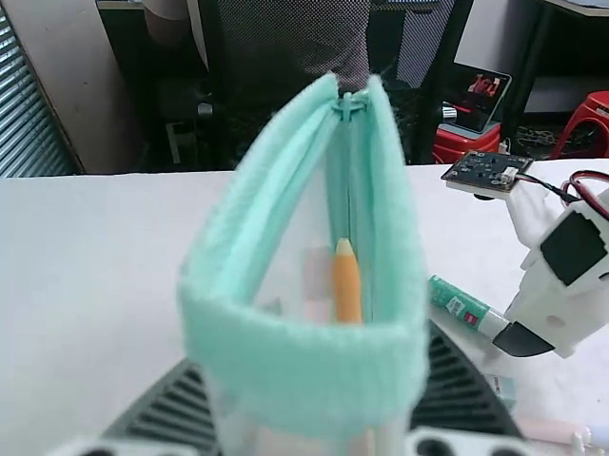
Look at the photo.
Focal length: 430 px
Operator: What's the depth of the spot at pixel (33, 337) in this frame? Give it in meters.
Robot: 0.307 meters, roughly.
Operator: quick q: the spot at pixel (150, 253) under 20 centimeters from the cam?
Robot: no
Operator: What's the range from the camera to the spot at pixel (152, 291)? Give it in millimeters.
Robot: Depth: 348 millimeters.
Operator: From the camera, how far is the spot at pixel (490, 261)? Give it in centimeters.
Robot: Depth: 38.2 centimeters.
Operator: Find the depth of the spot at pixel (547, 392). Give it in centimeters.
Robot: Somewhere near 28.0 centimeters.
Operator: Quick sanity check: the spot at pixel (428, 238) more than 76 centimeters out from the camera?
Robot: no
